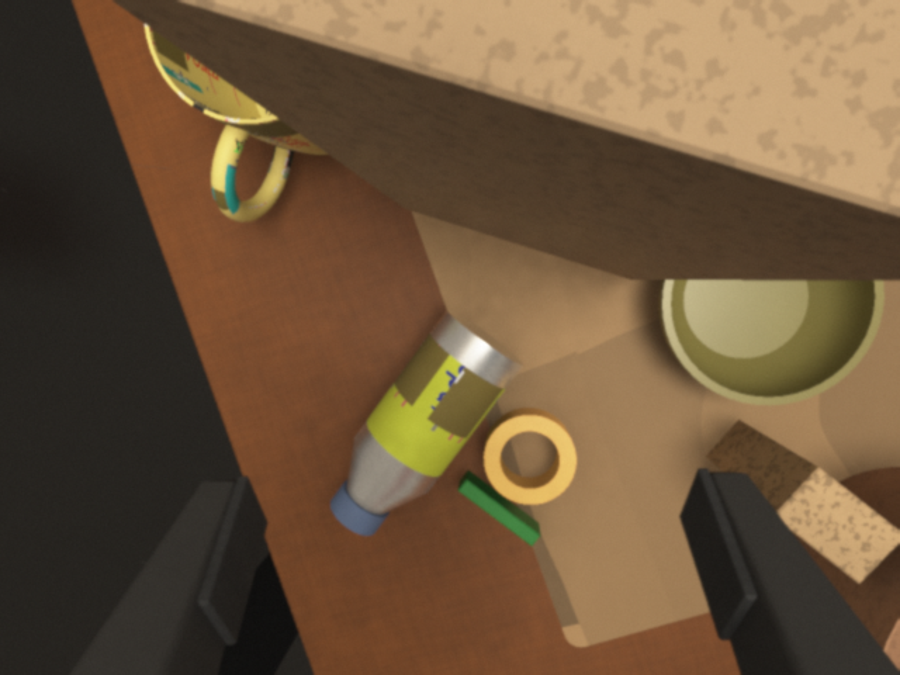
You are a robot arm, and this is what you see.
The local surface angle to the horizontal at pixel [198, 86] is 88 degrees.
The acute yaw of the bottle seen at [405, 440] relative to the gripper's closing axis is 53 degrees.
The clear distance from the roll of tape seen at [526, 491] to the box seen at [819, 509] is 7.3 centimetres.
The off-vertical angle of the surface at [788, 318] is 90 degrees.
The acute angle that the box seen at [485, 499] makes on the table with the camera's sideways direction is 37 degrees.
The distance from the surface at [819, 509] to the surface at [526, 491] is 13.5 centimetres.
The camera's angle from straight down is 8 degrees.
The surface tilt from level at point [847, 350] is 82 degrees.
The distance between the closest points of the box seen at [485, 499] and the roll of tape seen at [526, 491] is 0.6 centimetres.
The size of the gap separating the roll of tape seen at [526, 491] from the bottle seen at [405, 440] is 1.0 centimetres.
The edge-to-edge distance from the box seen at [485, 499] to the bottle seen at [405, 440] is 1.4 centimetres.
